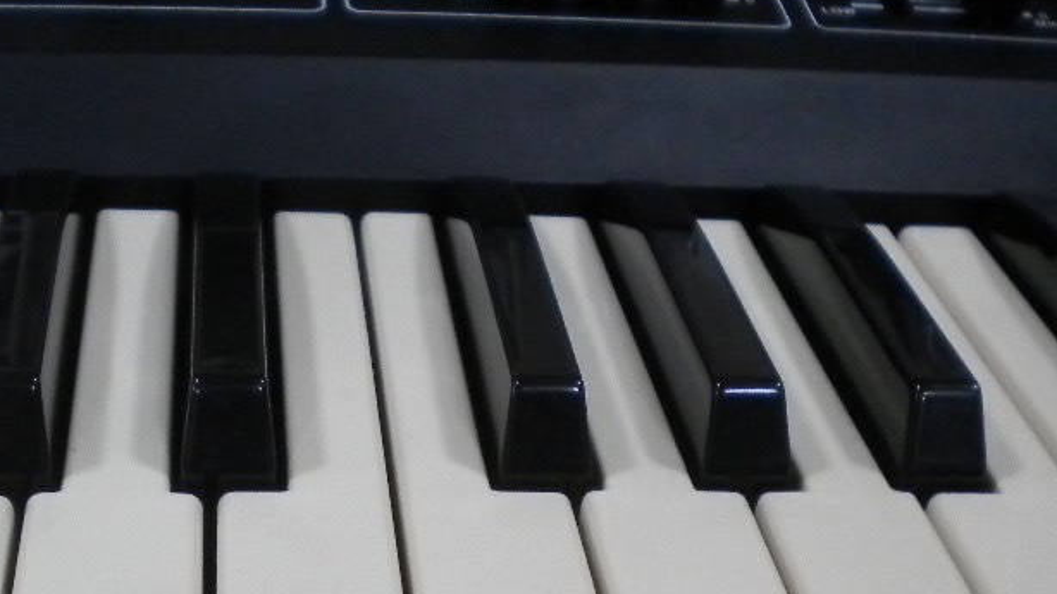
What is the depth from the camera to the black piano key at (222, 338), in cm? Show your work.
Edge pixels: (230, 181), (228, 491)
True size across the line of sight ≈ 4.5 cm
Size in the image = √((230 − 228)² + (491 − 181)²) = 310 px
Focal length ≈ 1780 px
Depth = focal length × true size / size in the image = 1780 × 4.5 / 310 = 25.8 cm
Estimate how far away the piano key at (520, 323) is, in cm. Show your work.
Edge pixels: (488, 186), (547, 491)
True size across the line of sight ≈ 4.6 cm
Size in the image = √((547 − 488)² + (491 − 186)²) = 311 px
Depth = focal length × true size / size in the image = 1780 × 4.6 / 311 = 26.3 cm
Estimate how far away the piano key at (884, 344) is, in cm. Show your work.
Edge pixels: (797, 192), (966, 490)
True size across the line of sight ≈ 5.2 cm
Size in the image = √((966 − 797)² + (490 − 192)²) = 343 px
Depth = focal length × true size / size in the image = 1780 × 5.2 / 343 = 27.0 cm
